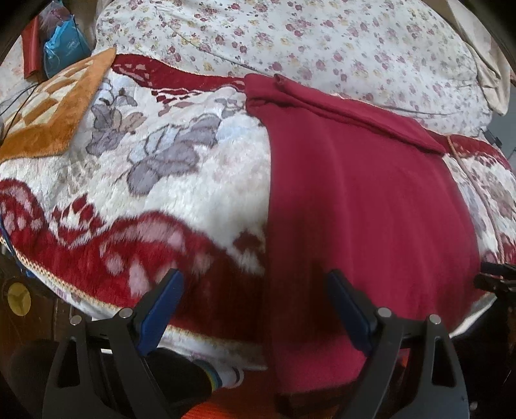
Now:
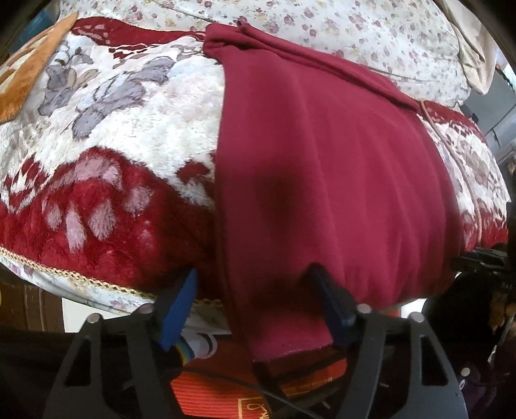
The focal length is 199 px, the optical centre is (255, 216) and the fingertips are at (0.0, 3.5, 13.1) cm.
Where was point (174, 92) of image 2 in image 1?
[225, 159]
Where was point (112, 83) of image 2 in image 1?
[162, 137]
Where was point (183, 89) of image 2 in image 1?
[233, 156]
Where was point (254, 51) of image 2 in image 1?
[293, 110]
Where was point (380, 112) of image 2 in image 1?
[407, 166]
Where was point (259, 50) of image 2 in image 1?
[298, 108]
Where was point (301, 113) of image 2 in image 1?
[338, 185]
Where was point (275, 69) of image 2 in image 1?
[314, 133]
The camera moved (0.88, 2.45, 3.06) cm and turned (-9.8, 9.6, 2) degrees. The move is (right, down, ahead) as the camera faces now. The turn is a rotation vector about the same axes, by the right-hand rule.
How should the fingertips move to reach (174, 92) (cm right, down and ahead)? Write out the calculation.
Same point in image 1: (225, 159)
Lens distortion: too large to triangulate
Depth by eye ≈ 14.4 cm
Right of the camera ≈ -7.3 cm
Down from the camera ≈ -11.3 cm
Offset = (right, down, depth) - fingertips = (-7.3, -11.3, 14.4) - (0.0, 3.5, 13.1) = (-7.3, -14.8, 1.3) cm
Between the fingers? no
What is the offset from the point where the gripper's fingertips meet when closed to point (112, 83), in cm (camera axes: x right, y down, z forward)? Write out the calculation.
Same point in image 1: (162, 137)
Lens distortion: too large to triangulate
Depth by eye ≈ 14.7 cm
Right of the camera ≈ -16.7 cm
Down from the camera ≈ -15.6 cm
Offset = (right, down, depth) - fingertips = (-16.7, -15.6, 14.7) - (0.0, 3.5, 13.1) = (-16.7, -19.1, 1.6) cm
Between the fingers? no
